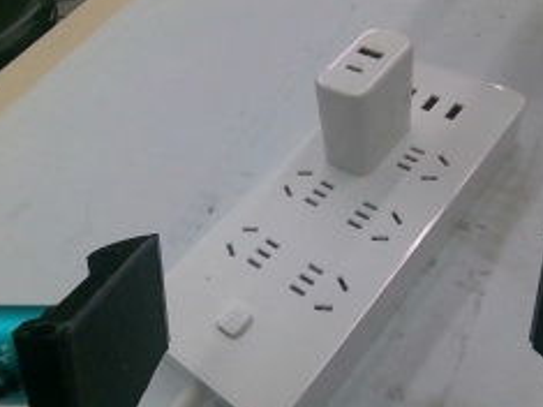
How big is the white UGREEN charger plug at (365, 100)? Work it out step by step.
True size ≈ 6.3 cm
Edge pixels: (365, 33), (365, 172)
Size in pixels = 172 - 33 = 139 px
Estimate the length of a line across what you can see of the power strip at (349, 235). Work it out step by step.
True size ≈ 8.8 cm
Edge pixels: (270, 176), (413, 283)
Size in pixels = √((413 - 270)² + (283 - 176)²) = 179 px
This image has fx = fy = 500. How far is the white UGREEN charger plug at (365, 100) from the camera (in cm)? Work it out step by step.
Depth = focal length · true size / size in pixels = 500 · 6.3 / 139 = 22.7 cm
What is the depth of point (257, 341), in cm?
20.4
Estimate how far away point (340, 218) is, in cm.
23.5
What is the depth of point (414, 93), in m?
0.28
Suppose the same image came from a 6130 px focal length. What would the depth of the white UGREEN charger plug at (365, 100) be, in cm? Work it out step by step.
Depth = focal length · true size / size in pixels = 6130 · 6.3 / 139 = 277.8 cm
